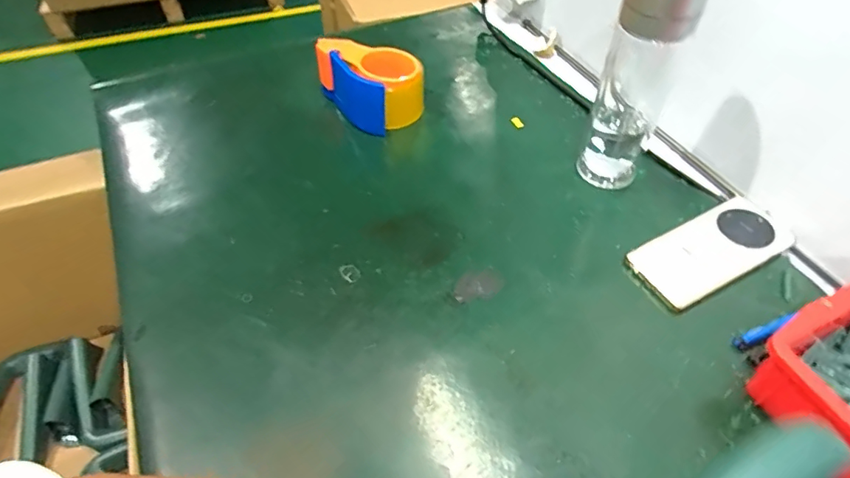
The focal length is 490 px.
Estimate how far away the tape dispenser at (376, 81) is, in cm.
65.1
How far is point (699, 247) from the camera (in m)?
0.498
